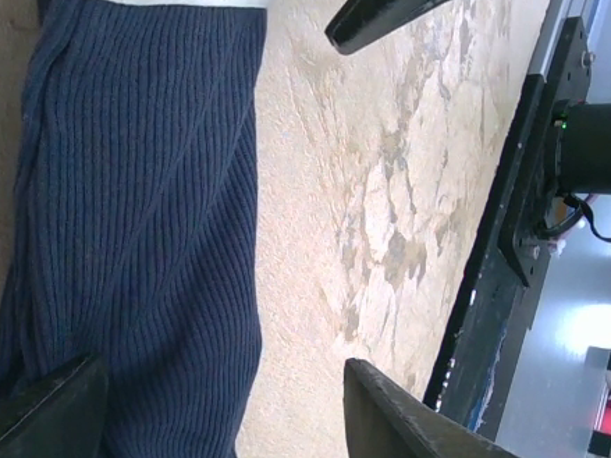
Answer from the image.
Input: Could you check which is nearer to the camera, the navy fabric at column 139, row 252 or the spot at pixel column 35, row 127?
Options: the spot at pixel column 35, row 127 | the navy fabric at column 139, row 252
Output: the spot at pixel column 35, row 127
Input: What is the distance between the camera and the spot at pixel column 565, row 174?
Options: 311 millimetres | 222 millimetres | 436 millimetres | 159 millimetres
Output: 436 millimetres
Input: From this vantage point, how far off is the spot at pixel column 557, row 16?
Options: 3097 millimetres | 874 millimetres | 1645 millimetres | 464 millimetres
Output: 464 millimetres
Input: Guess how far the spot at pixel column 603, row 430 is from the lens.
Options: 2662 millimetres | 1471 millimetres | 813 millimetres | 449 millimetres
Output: 813 millimetres
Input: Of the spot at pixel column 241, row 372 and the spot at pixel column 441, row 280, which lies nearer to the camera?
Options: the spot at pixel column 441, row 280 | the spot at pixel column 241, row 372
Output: the spot at pixel column 241, row 372
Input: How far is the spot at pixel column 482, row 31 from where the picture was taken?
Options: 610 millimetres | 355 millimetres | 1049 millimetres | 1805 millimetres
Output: 355 millimetres
